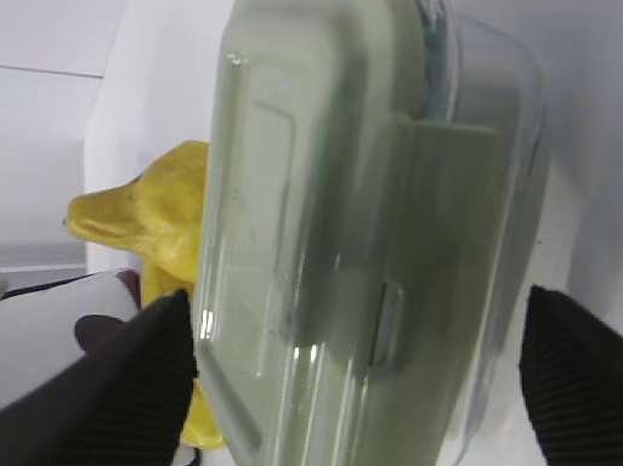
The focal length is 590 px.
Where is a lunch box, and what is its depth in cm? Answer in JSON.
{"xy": [335, 238], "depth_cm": 12.1}
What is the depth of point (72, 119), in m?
0.82
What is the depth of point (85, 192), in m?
0.86
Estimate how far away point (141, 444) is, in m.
0.10
